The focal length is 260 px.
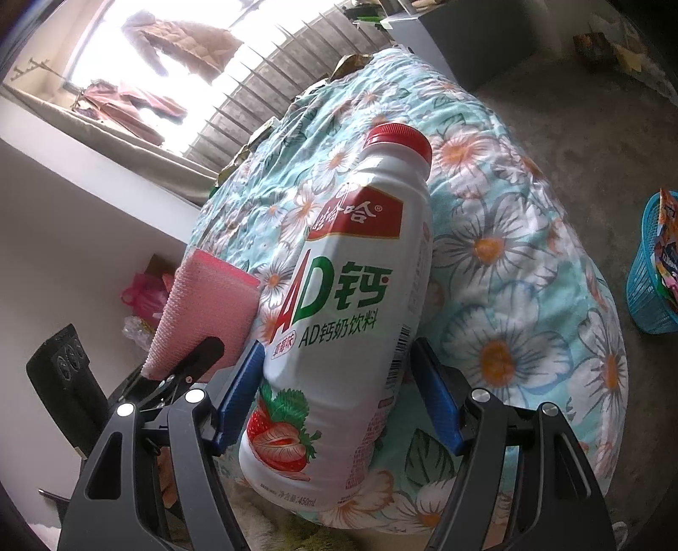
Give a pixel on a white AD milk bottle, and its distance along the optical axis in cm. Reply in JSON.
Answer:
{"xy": [343, 297], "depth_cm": 9.2}

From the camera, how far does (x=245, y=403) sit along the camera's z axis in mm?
86

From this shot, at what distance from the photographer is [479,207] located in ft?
0.419

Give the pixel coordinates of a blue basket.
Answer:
(652, 276)

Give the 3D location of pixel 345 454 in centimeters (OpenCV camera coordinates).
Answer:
(0.4, 6.6, 8.4)

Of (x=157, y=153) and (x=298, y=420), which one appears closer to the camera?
(x=298, y=420)

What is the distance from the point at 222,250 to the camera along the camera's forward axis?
34.4cm

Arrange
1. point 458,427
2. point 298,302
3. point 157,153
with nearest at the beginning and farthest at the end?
point 458,427 < point 298,302 < point 157,153

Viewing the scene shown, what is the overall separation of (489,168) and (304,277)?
13.0 centimetres

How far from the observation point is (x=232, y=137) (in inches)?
80.16

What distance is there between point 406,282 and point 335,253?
0.096 feet

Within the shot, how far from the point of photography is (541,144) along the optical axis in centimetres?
54.7

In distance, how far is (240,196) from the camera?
39.9 centimetres

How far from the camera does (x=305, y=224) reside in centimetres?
22.6

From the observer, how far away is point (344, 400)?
0.084m

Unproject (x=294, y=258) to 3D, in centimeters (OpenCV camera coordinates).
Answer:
(-3.5, -1.9, 21.5)

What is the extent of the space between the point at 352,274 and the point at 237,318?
14.3 centimetres

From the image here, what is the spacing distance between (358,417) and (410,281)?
0.181 ft

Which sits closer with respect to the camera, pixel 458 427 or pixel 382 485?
pixel 458 427
